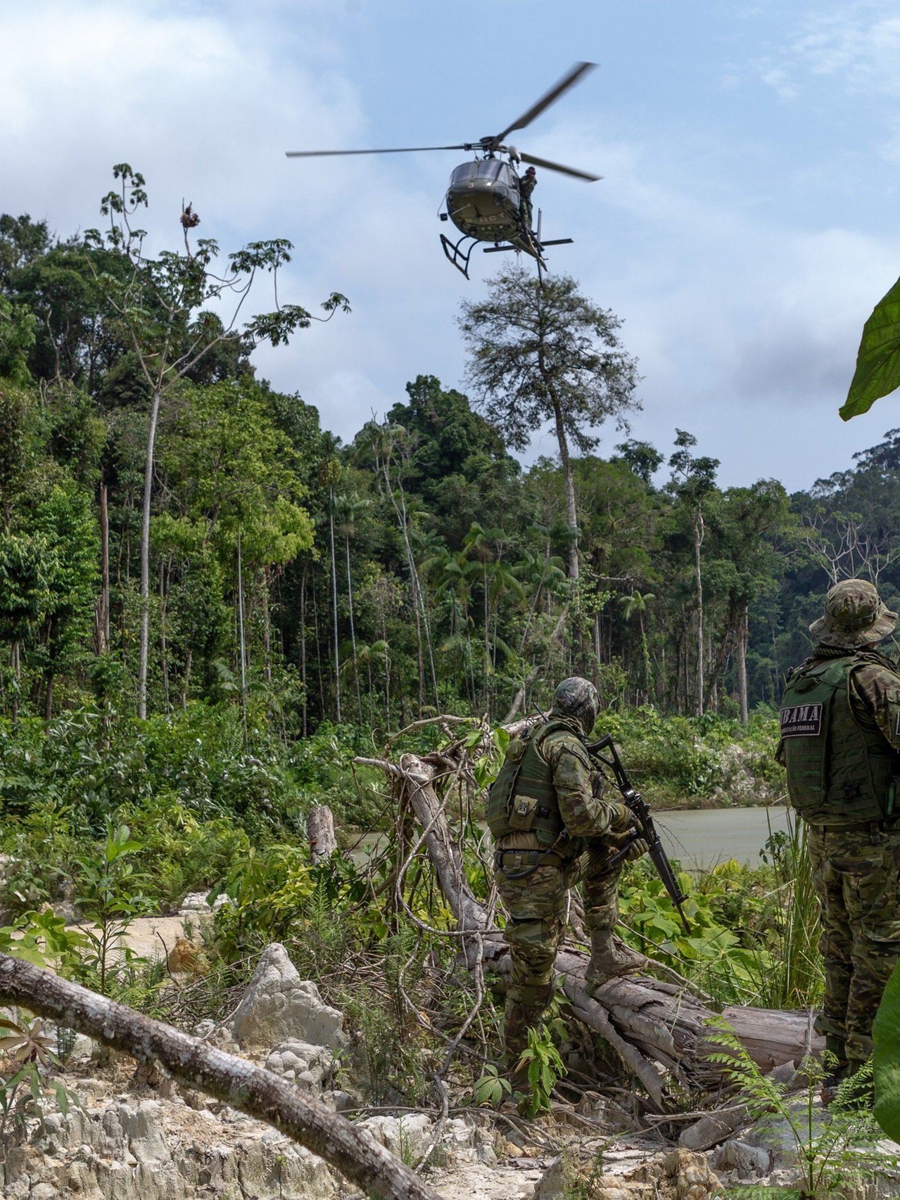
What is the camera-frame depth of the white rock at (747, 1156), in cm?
340.0
